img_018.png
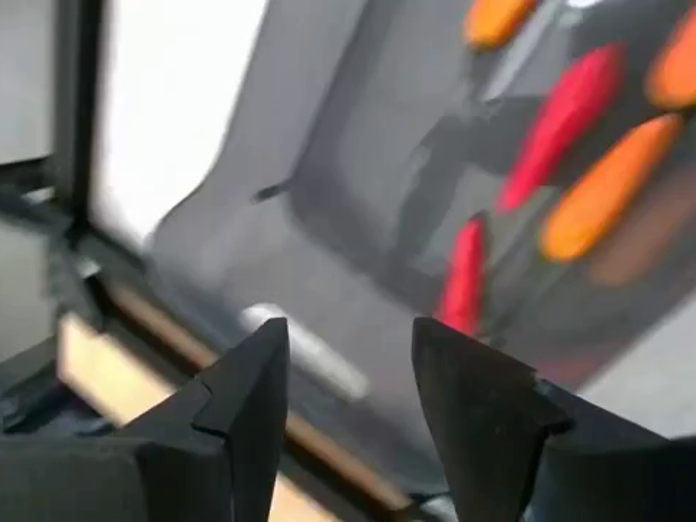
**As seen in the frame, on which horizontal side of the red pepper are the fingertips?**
left

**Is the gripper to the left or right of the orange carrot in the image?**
left

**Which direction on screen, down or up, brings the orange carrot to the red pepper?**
up

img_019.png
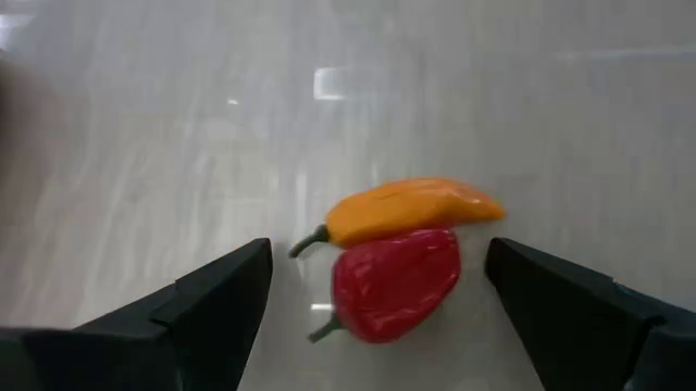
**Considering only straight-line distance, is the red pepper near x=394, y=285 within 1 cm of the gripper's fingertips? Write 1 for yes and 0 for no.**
0

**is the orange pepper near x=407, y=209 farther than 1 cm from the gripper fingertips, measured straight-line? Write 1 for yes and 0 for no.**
1

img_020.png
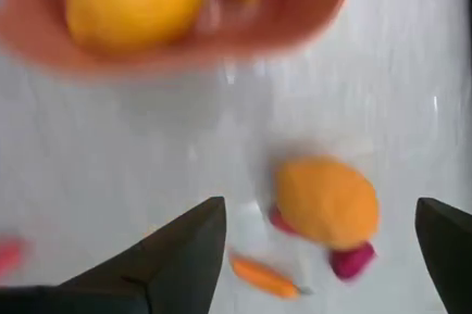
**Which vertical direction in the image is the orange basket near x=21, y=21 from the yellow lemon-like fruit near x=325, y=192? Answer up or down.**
up

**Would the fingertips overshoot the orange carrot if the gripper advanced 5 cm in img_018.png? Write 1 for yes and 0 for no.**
0

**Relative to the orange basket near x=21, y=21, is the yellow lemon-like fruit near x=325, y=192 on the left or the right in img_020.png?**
right

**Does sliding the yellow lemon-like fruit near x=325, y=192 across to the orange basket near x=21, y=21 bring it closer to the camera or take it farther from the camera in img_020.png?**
closer

